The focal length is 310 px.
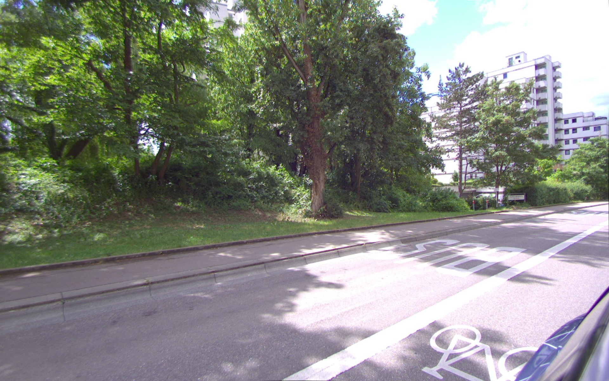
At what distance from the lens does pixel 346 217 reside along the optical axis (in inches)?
529

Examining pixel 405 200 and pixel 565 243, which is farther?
pixel 405 200

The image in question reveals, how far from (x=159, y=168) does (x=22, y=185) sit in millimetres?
4757

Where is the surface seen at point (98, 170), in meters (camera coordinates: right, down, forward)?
(-8.52, -0.68, 13.30)

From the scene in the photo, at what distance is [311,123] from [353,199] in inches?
290

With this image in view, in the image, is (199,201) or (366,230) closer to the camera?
(366,230)

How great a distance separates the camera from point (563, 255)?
7.11 metres

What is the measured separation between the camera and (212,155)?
11.0 m

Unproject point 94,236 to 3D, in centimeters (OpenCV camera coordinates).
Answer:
(-559, 129, 856)

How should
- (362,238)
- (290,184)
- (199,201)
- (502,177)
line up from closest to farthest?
(362,238) → (199,201) → (290,184) → (502,177)

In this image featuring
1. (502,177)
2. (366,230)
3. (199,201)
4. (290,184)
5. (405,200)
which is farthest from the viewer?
(502,177)

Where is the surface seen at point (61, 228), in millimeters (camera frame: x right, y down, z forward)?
(-6900, 1151, 9081)

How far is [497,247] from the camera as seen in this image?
8.01 meters

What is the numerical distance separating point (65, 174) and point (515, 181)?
28.6 metres

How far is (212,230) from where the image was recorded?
908 centimetres

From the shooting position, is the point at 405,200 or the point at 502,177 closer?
the point at 405,200

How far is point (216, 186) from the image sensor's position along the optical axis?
14.5 metres

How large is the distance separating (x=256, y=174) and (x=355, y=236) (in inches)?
282

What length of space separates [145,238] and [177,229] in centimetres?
170

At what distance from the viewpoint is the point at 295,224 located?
10.7 metres

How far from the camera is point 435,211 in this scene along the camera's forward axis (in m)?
17.1

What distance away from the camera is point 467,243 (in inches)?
344

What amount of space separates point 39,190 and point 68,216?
6.08ft
